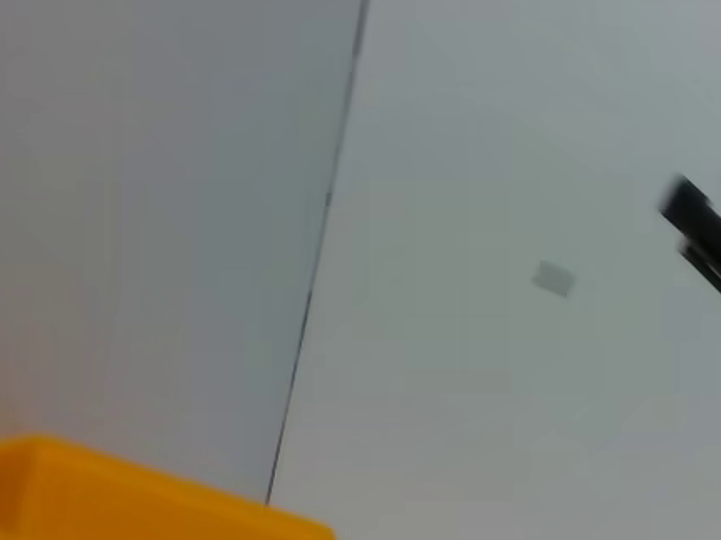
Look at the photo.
What is the depth value of pixel (686, 321)?
(A) 435 millimeters (B) 253 millimeters (C) 749 millimeters (D) 147 millimeters
C

What is the depth value of pixel (572, 223)?
(A) 777 millimeters (B) 1663 millimeters
A

What is the depth value of pixel (98, 66)?
(A) 820 millimeters (B) 559 millimeters
B

What is the depth value of pixel (77, 492)?
(A) 243 millimeters (B) 551 millimeters (C) 162 millimeters (D) 366 millimeters
B

What is the depth value of pixel (39, 128)?
(A) 829 millimeters (B) 336 millimeters (C) 528 millimeters (D) 1303 millimeters
C

